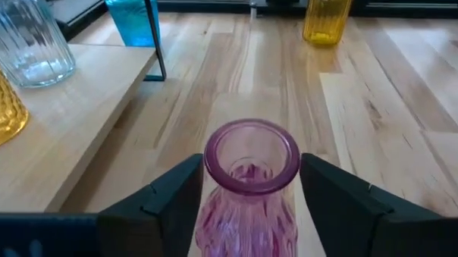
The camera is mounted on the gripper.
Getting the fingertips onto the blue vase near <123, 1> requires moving 16.1 centimeters to the left, 9.7 centimeters up and 27.3 centimeters forward.
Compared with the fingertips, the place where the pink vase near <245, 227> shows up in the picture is lower.
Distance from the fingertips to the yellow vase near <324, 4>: 32.8 centimeters.
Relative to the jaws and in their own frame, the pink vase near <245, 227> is 0.5 centimeters to the left, 1.8 centimeters down and 1.8 centimeters back.
